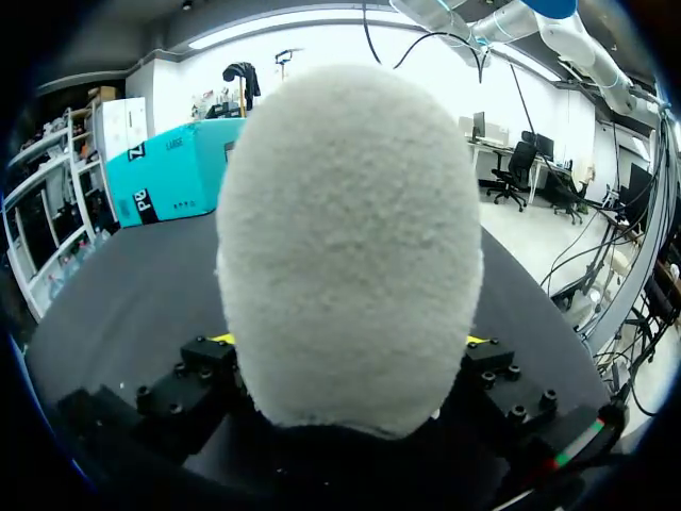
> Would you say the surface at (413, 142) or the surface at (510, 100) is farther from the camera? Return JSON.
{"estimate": "surface at (510, 100)"}
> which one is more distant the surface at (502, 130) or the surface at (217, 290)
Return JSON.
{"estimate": "surface at (502, 130)"}
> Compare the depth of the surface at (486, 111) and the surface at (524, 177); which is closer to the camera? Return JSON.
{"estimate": "surface at (524, 177)"}
